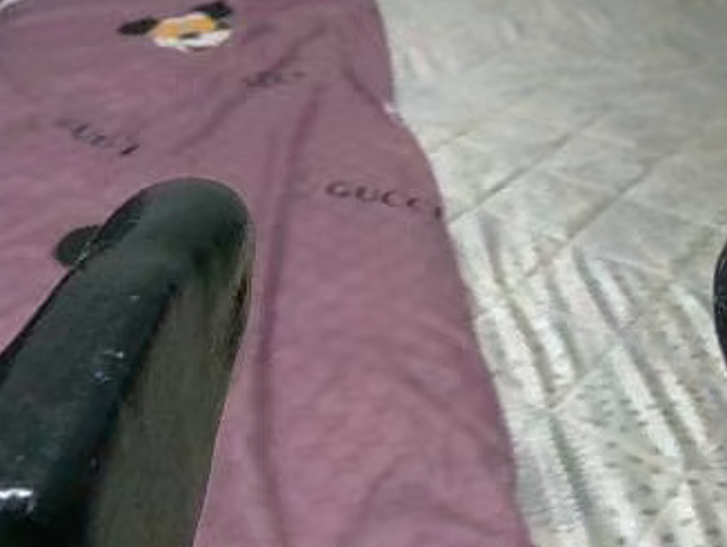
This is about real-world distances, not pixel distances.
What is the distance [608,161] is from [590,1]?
0.492 metres

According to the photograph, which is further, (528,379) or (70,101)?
(70,101)

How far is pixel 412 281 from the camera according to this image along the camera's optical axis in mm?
680

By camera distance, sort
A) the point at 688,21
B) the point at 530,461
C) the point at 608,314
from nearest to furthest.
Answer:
the point at 530,461, the point at 608,314, the point at 688,21

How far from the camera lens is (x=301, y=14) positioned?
3.631ft

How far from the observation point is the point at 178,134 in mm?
869

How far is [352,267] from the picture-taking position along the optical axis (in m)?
0.689

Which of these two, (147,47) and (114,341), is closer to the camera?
(114,341)

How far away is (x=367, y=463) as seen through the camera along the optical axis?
526mm

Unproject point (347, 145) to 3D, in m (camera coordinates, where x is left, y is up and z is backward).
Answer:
(0.014, 0.121, -0.843)

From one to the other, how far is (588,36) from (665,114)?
23.9 cm

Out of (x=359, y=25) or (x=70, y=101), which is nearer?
(x=70, y=101)

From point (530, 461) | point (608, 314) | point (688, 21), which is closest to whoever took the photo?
point (530, 461)

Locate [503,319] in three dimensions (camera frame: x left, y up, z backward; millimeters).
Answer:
(-106, -33, -683)

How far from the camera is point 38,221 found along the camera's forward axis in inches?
29.82

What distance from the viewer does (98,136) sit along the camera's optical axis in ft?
2.844

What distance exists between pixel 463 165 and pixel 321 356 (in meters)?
0.335

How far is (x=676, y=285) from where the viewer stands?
71.4cm

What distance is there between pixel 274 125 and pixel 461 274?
0.265 m

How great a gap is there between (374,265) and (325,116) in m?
0.254

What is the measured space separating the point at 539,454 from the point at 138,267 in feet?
1.726

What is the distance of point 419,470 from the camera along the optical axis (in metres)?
0.516

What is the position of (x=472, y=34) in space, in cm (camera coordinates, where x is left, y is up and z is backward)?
(-14.2, 31.3, -115.3)
